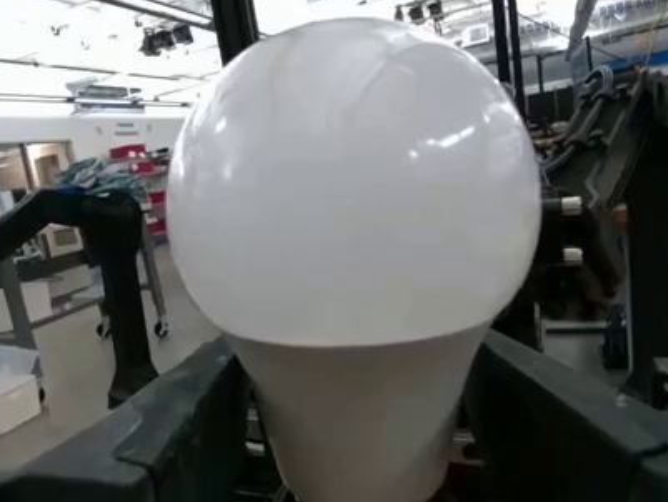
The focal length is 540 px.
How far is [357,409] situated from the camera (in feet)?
0.26

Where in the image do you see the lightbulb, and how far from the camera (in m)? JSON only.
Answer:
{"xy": [355, 219], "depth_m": 0.067}

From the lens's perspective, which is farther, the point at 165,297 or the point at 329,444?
the point at 165,297

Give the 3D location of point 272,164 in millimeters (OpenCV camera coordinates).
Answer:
(-8, -11, 69)

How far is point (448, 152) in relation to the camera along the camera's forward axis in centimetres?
6.9

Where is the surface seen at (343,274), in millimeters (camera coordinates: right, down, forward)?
(1, 3, 68)

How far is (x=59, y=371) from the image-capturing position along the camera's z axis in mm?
3202

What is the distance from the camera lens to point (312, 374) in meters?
0.07

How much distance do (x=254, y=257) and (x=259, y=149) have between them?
14mm

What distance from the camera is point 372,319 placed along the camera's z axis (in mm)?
68

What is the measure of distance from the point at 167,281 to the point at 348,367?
4.31m

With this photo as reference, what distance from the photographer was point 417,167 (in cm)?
6.8

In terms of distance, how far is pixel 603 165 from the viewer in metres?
0.33

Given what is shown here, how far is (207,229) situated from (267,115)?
0.056 ft

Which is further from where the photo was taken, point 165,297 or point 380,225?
point 165,297

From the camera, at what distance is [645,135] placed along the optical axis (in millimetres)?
402
